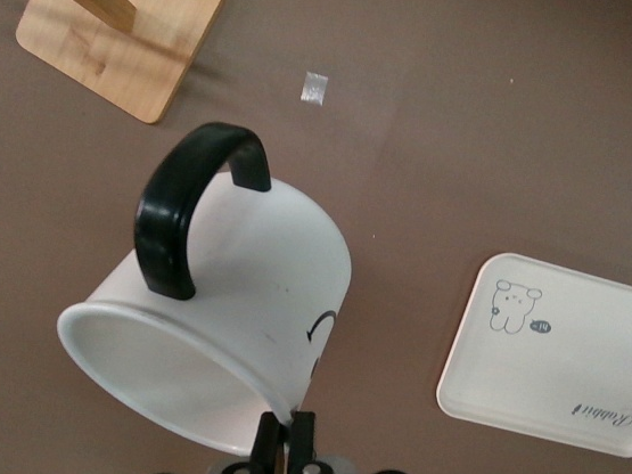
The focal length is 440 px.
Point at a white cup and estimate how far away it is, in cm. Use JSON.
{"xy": [218, 350], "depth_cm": 13.1}
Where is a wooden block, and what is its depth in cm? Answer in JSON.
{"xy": [137, 66], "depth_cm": 46.1}
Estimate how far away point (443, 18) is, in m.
0.465
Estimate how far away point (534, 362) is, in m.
0.557
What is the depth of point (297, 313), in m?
0.154
